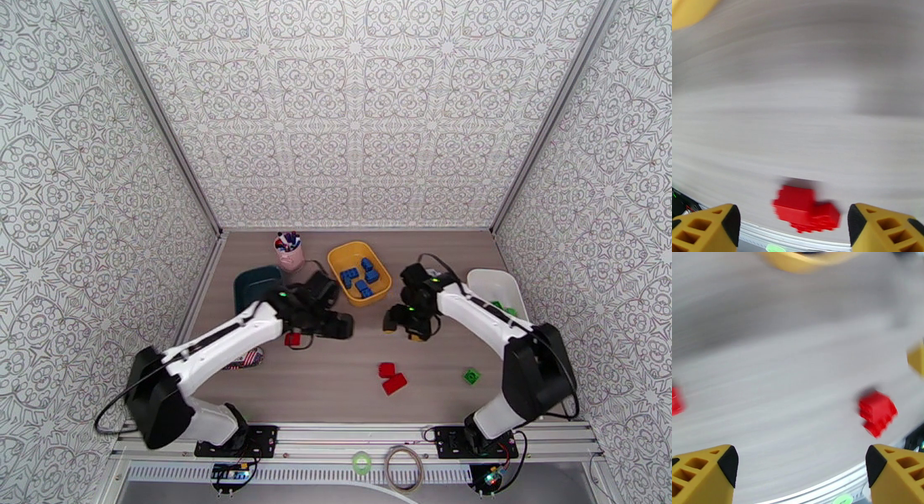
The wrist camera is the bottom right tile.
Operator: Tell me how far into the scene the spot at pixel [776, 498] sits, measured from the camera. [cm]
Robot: The spot at pixel [776, 498] sits about 24.9 centimetres away.
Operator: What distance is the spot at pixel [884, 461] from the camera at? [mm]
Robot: About 70 millimetres from the camera.
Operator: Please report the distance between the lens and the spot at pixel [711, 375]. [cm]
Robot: It's roughly 19.2 centimetres from the lens.
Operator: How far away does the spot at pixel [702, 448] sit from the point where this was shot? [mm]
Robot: Looks like 200 millimetres.
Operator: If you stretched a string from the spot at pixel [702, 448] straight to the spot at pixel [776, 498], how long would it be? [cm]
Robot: They're about 15.7 centimetres apart.
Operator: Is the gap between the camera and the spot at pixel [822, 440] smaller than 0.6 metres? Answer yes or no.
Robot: Yes.
